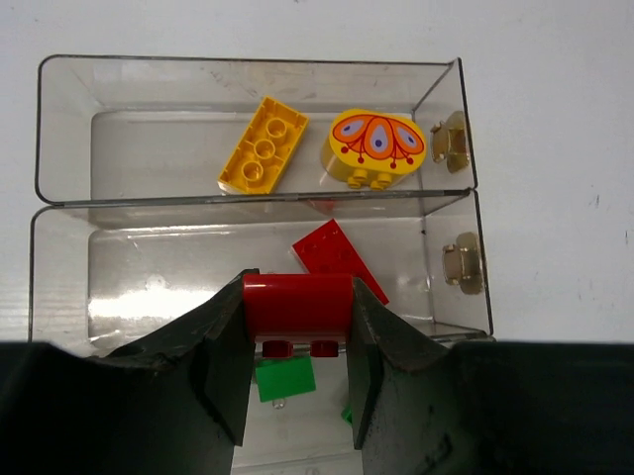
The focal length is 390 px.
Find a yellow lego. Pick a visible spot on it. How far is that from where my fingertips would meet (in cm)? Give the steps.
Where the fingertips would meet: pixel (301, 284), depth ≈ 14.9 cm
Yellow lego: pixel (254, 168), depth ≈ 24.6 cm
Forward = object depth - fingertip depth = 24.6 - 14.9 = 9.7 cm
Right of the fingertips ≈ -3.4 cm
Down from the fingertips ≈ -6.2 cm
Straight-line distance = sqrt(forward^2 + right^2 + down^2) = sqrt(9.7^2 + (-3.4)^2 + (-6.2)^2) = 12.0 cm
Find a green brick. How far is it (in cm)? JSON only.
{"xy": [282, 378], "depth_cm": 21.4}
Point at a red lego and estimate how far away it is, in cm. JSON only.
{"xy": [327, 252], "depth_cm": 23.9}
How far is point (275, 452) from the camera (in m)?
0.240
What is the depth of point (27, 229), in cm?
23.5
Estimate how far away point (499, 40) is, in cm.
30.9
